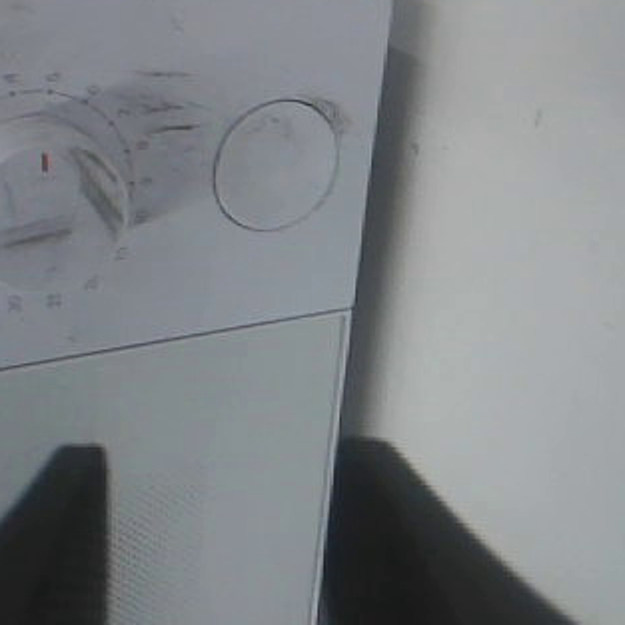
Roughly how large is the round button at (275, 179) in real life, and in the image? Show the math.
Real span ≈ 3.3 cm
Edges: (275, 102), (275, 228)
Apparent span = 228 − 102 = 126 px
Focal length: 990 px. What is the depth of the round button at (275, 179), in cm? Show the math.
Depth = focal length × real span ÷ apparent span = 990 × 3.3 ÷ 126 = 25.9 cm
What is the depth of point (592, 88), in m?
0.211
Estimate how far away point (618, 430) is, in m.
0.214
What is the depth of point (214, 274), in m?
0.259
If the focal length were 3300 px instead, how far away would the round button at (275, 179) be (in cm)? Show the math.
Depth = focal length × real span ÷ apparent span = 3300 × 3.3 ÷ 126 = 86.4 cm
